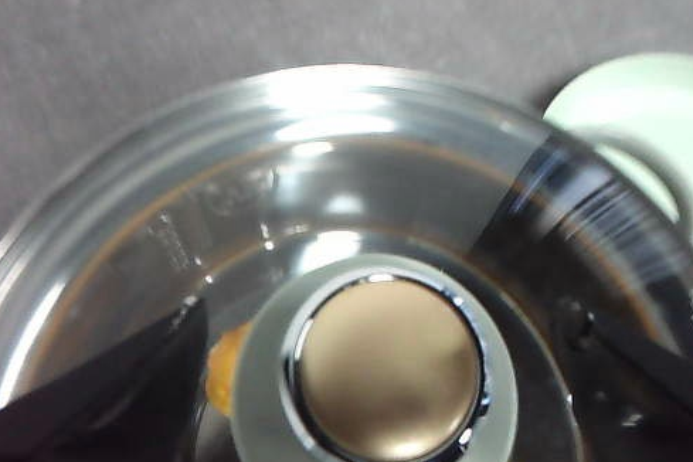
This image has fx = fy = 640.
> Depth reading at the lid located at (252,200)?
9.6 in
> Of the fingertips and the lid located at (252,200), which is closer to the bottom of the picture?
the fingertips
